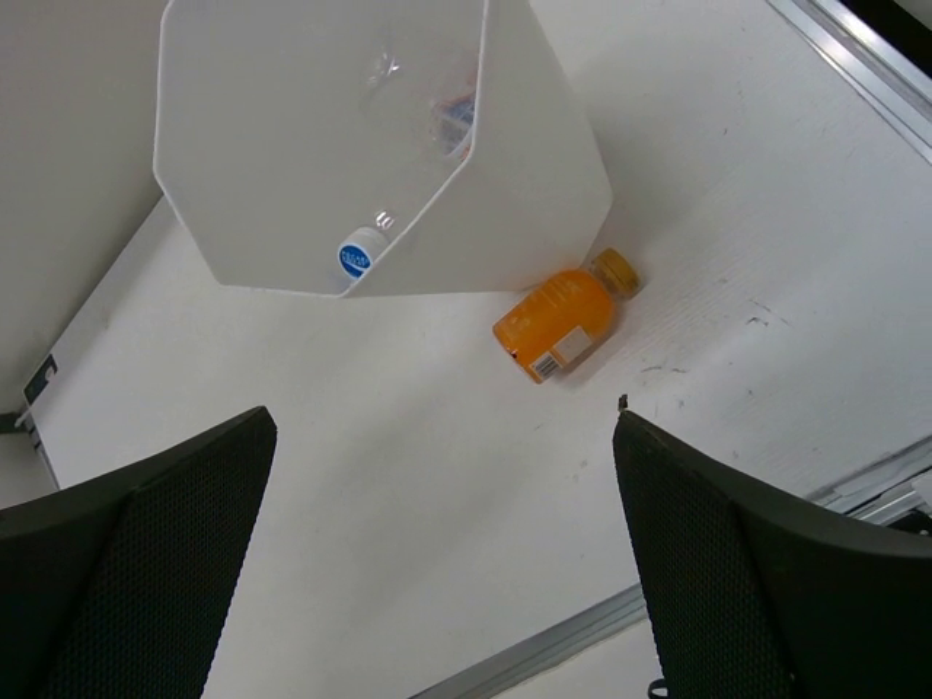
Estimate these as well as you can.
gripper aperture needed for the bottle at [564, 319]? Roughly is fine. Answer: 6 cm
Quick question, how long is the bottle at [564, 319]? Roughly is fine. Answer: 12 cm
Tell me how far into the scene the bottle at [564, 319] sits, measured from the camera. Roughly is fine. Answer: 44 cm
